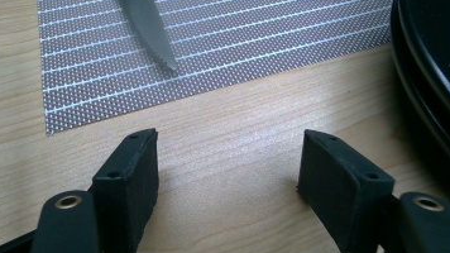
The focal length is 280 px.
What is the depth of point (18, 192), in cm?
10.5
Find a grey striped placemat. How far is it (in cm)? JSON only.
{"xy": [250, 29], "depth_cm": 15.3}
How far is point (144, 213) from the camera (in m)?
0.08
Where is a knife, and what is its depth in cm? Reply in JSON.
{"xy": [139, 8], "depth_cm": 15.4}
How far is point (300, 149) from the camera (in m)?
0.12
